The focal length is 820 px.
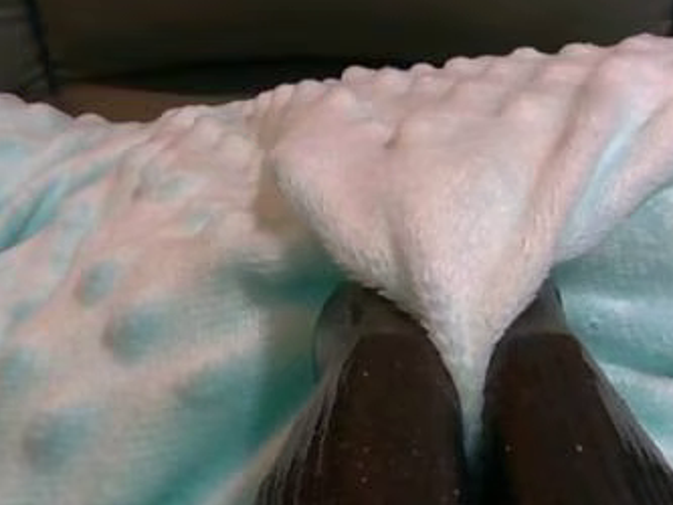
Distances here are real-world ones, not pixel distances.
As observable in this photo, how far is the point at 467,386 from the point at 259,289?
0.146ft

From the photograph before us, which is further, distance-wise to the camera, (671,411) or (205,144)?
(205,144)

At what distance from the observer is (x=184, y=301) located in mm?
116

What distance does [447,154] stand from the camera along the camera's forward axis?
107mm

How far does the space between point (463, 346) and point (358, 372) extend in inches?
0.45

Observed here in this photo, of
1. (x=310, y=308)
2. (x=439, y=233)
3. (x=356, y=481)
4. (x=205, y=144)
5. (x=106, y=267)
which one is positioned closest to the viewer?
(x=356, y=481)

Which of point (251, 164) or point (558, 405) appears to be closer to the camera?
point (558, 405)

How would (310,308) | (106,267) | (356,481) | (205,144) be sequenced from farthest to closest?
1. (205,144)
2. (106,267)
3. (310,308)
4. (356,481)

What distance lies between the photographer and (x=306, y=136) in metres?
0.127

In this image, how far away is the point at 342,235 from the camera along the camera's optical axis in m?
0.095

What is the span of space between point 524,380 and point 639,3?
0.590m

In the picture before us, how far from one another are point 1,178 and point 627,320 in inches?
4.97

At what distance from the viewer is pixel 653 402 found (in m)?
0.112

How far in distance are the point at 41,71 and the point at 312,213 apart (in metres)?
0.755

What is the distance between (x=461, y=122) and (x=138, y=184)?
6.8 centimetres

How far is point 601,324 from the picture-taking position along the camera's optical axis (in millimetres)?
111

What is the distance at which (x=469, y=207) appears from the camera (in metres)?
0.094

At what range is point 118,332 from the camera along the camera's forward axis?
118 mm

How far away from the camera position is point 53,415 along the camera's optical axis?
0.112m

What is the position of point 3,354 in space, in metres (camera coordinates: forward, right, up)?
(0.126, -0.050, -0.015)

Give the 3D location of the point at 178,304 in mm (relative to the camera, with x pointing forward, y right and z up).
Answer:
(116, -22, -7)

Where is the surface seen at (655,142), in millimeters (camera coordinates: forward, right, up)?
(114, 45, 16)

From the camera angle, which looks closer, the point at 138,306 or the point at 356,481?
the point at 356,481
